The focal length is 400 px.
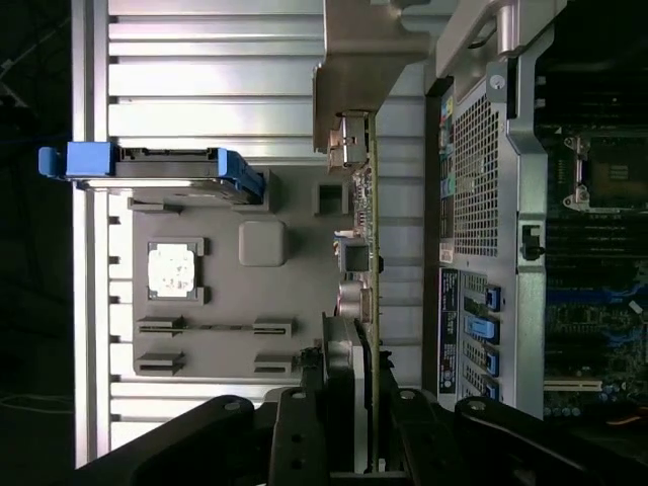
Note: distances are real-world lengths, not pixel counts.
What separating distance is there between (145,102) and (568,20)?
0.373 m

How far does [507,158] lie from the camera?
0.236 meters

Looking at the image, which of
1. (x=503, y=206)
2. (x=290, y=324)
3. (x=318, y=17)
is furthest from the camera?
(x=318, y=17)

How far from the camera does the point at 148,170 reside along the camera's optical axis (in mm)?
241

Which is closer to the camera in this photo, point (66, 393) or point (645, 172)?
point (645, 172)

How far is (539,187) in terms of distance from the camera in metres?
0.223

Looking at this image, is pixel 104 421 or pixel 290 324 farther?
pixel 104 421

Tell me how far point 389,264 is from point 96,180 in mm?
261

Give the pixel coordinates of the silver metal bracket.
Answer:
(359, 61)

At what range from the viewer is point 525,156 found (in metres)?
0.223

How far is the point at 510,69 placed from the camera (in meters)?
0.239

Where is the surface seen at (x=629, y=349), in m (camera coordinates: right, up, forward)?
(0.290, -0.097, 0.374)

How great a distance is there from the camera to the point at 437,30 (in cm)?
38.7

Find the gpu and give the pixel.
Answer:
(367,233)

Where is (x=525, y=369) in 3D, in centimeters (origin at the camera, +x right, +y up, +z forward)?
(11.5, -6.9, 22.5)

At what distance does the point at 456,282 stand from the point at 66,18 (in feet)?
5.003

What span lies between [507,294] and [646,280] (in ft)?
0.784

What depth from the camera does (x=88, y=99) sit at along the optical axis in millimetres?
398

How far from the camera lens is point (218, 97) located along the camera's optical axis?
0.395m
